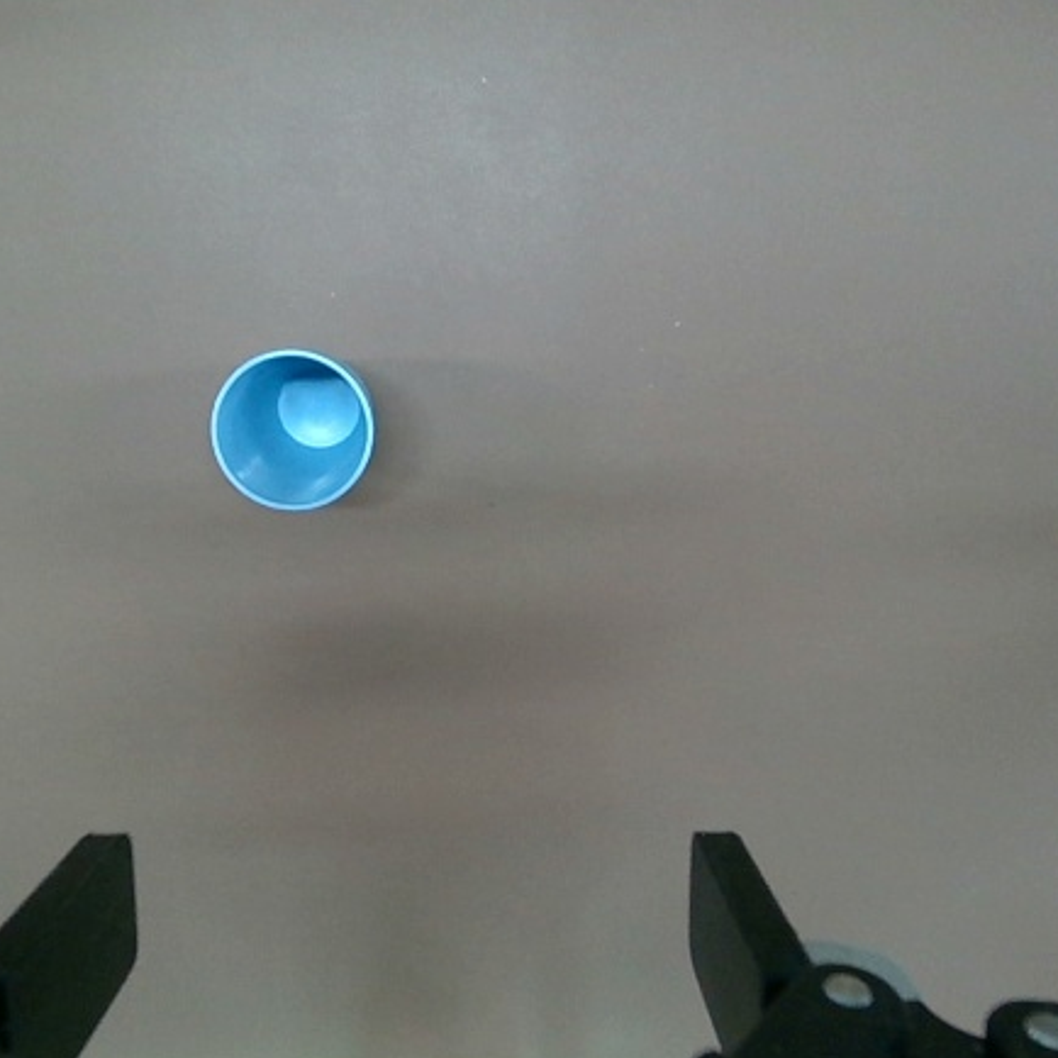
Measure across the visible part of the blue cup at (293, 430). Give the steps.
True size ≈ 9.1 cm
Edge pixels: (210, 430), (374, 430)
Size in pixels = 374 - 210 = 164 px
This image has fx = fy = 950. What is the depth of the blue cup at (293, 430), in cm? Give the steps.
Depth = focal length × true size / size in pixels = 950 × 9.1 / 164 = 52.7 cm
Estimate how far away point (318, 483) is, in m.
0.515
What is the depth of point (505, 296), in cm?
54.5
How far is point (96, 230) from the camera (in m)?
0.528
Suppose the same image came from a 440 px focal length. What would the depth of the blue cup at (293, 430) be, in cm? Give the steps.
Depth = focal length × true size / size in pixels = 440 × 9.1 / 164 = 24.4 cm
